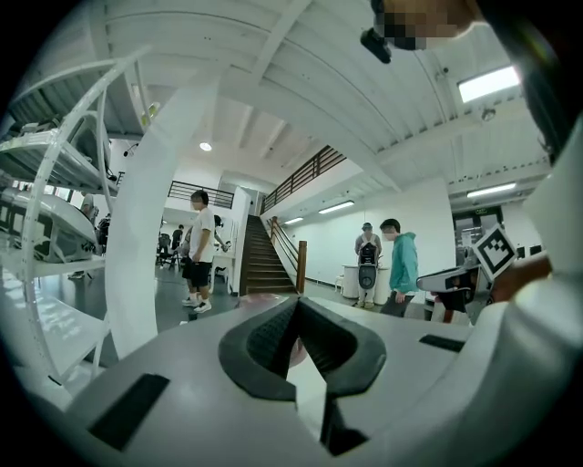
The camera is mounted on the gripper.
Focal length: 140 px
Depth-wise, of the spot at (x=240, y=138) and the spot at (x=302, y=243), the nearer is the spot at (x=302, y=243).
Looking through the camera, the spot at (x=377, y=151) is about 1.86m away.
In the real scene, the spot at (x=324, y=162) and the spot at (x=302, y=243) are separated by 2.14m, point to point.
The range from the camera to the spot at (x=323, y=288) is 3.64m.
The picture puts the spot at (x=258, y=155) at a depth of 6.79m.
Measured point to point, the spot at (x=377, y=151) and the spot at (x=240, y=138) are 6.21m apart.
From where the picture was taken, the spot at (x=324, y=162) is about 3.29m away.
